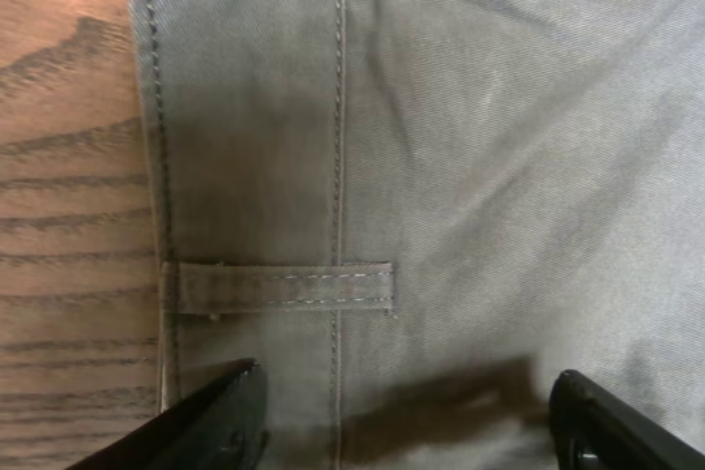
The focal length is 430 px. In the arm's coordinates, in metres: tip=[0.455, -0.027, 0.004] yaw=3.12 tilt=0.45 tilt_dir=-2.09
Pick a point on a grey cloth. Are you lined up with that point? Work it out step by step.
Grey cloth: at (556, 152)
Spot straight below the gripper: (399, 372)
Gap right in the image ≈ 0.039 m
Gap up in the image ≈ 0.055 m
Image right, in the arm's axes = (cos(yaw), sin(yaw)) = (cos(3.12), sin(3.12)) = (-1.000, 0.022)
Image up, in the arm's axes = (-sin(yaw), cos(yaw)) = (-0.022, -1.000)
Move = gap right × image right + gap up × image up = 0.039 × (-1.000, 0.022) + 0.055 × (-0.022, -1.000) = (-0.040, -0.054) m
Target = tip + move = (0.455, -0.027) + (-0.040, -0.054) = (0.415, -0.081) m
Length of the move = √((-0.040)² + (-0.054)²) = 0.067 m
Lined up (within 0.02 m)? 0.067 ≥ 0.02, so no
